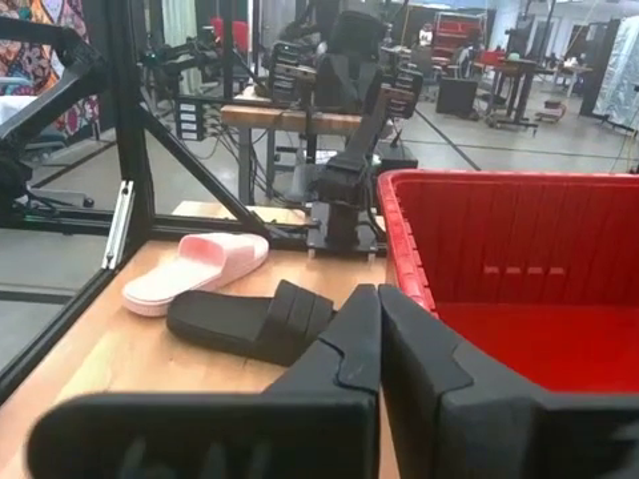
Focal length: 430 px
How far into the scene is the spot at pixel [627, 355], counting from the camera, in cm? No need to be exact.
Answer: About 54 cm
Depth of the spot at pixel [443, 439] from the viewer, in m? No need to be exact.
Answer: About 0.06 m
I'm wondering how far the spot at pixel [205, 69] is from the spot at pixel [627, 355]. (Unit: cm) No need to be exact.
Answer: About 201 cm
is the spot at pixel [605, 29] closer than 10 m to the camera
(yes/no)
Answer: Yes
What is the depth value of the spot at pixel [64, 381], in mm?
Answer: About 481 mm
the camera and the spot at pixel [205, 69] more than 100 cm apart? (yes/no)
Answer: Yes
